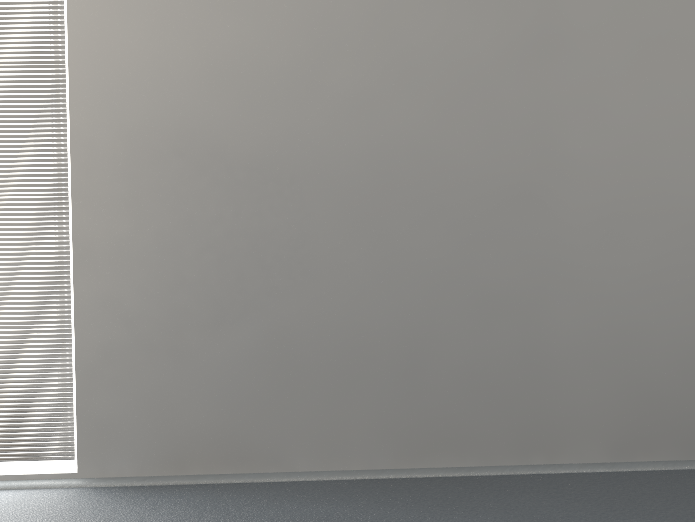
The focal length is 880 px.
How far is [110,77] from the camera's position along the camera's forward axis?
3475mm

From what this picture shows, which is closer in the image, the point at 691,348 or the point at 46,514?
the point at 46,514

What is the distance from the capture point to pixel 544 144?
365 centimetres

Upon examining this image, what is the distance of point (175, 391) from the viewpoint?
138 inches

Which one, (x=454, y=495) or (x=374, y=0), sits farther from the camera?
(x=374, y=0)

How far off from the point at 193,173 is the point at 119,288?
551 mm

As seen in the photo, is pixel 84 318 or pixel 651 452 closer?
pixel 84 318

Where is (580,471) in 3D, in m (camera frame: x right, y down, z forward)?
(0.95, 0.86, 3.65)

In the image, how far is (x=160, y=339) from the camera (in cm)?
350

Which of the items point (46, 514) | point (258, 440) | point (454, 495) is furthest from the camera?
point (258, 440)

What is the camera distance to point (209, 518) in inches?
120

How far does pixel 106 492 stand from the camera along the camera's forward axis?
338 centimetres

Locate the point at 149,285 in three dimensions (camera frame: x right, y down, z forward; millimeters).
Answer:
(-798, 98, 3497)

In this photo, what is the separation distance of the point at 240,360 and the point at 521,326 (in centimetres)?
115

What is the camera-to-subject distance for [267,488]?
11.2 ft

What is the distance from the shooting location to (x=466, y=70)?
362 centimetres

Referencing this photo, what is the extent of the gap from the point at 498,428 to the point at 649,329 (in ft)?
2.45

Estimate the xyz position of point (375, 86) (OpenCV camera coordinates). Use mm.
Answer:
(111, -706, 3579)

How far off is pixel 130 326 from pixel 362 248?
3.24 ft

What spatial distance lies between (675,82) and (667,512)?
5.65 feet

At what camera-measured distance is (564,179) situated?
3.66 meters

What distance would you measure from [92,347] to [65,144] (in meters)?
0.84

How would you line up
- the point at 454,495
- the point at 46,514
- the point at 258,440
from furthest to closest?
1. the point at 258,440
2. the point at 454,495
3. the point at 46,514
